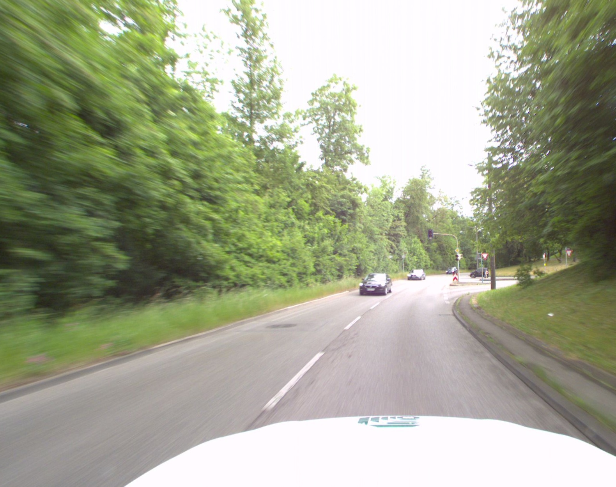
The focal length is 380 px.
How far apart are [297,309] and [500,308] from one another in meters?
8.23

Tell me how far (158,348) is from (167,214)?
4.56m

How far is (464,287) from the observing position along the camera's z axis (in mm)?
32457

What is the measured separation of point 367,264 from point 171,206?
24359mm

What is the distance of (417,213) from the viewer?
7106 cm

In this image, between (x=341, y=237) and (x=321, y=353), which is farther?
(x=341, y=237)

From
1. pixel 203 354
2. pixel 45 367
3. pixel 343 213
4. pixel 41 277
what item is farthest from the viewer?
pixel 343 213

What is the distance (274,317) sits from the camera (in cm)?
1372

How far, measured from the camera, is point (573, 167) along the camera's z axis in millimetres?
6677

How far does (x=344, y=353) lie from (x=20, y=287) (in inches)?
220

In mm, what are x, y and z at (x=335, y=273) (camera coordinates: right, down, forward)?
(2131, 2156, 27475)

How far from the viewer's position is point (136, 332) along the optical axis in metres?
8.14

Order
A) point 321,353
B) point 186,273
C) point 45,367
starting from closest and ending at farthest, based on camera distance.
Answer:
1. point 45,367
2. point 321,353
3. point 186,273

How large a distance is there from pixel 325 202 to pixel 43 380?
2374cm

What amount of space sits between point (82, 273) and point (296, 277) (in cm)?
1223

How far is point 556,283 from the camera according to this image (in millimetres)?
11316

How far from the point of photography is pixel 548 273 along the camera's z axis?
50.9 feet

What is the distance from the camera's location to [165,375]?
6.18m

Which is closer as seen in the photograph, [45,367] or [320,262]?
[45,367]

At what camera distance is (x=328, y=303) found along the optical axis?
1897cm

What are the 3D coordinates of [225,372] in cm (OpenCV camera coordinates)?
(-125, 202, 623)

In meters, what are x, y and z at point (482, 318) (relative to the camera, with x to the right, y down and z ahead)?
(5.26, 2.21, 10.49)

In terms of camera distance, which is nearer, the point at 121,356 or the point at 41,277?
the point at 121,356
